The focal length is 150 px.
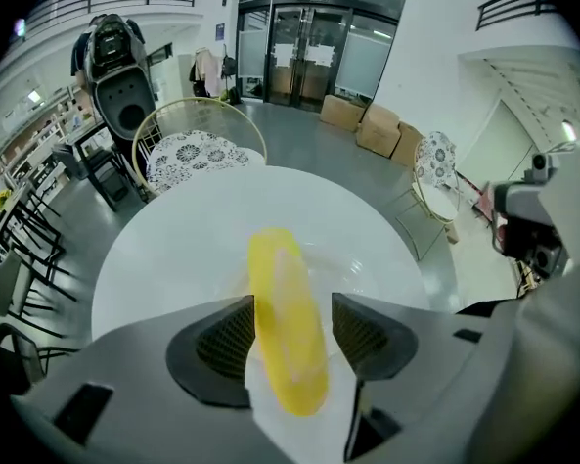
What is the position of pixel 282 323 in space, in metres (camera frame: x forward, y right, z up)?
(0.103, -0.006, -0.070)

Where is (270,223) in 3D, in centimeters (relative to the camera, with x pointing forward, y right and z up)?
(20.6, -2.8, 1.2)

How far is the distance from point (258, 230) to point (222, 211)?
67 mm

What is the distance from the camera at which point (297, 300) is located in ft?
0.353

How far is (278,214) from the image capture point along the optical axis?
21.6 centimetres

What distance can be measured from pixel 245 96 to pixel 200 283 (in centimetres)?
486.5

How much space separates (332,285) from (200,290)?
152 mm

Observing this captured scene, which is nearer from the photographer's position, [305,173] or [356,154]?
[305,173]

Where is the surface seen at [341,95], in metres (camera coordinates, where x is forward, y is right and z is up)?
(2.435, 1.147, 3.042)

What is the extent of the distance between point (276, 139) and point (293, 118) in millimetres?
1061

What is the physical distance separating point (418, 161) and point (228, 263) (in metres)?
1.044

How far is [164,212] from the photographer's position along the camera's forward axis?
200 millimetres

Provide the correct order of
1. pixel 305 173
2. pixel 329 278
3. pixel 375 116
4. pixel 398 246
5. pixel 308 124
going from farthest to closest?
pixel 308 124, pixel 375 116, pixel 305 173, pixel 398 246, pixel 329 278

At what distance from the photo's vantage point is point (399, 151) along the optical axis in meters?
1.912

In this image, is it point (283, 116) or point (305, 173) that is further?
point (283, 116)

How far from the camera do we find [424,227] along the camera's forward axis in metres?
1.286

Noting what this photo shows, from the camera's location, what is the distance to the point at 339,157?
6.051 ft

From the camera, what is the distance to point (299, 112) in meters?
2.753

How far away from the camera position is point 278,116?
2465 mm

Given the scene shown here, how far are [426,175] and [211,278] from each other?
44.83 inches

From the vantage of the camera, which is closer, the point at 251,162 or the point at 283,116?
the point at 251,162

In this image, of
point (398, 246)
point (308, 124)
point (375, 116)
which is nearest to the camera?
point (398, 246)

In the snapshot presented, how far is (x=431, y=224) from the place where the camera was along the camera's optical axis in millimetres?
1324
